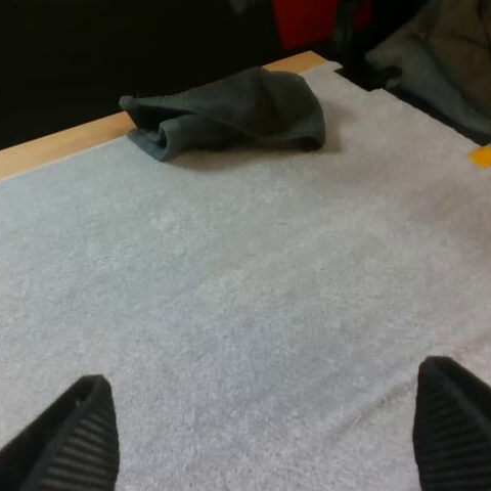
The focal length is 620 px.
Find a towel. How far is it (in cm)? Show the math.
Position in the image: (233, 112)
Endpoints: (132, 120), (320, 105)
Size in the image = sqrt((320 - 132)^2 + (120 - 105)^2) = 189 px
Real size ≈ 22.6 cm
Depth = focal length * real size / size in the image = 620 * 22.6 / 189 = 74.1 cm
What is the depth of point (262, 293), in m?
0.563
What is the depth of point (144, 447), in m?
0.447
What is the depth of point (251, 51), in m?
0.924
